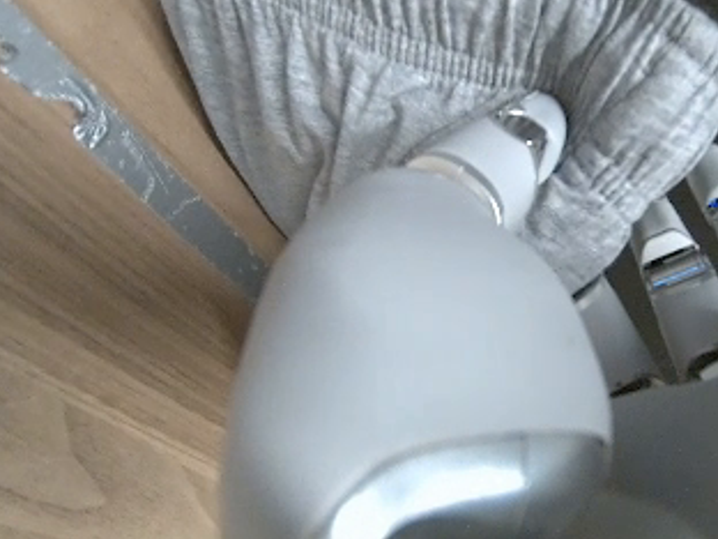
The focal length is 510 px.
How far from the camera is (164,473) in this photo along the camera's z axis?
0.243 meters

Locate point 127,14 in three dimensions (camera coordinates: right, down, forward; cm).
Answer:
(-8.5, -9.1, 22.9)

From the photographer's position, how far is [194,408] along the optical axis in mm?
253

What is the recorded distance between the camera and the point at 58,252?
213mm

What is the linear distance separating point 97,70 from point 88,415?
118 millimetres

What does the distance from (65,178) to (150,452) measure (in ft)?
0.339

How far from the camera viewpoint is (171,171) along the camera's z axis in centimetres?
24.3

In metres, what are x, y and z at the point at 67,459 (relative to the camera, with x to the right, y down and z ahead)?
(-0.100, 0.063, 0.216)

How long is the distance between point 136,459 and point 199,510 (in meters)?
0.040

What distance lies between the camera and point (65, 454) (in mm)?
216

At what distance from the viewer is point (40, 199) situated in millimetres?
208

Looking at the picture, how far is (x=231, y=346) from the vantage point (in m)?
0.265

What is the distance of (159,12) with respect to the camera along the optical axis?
0.782ft

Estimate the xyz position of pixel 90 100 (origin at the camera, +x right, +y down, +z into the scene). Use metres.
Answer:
(-0.093, -0.057, 0.219)

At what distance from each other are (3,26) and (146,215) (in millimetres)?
69

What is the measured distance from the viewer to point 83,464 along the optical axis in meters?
0.220

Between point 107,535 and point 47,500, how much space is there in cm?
2.7
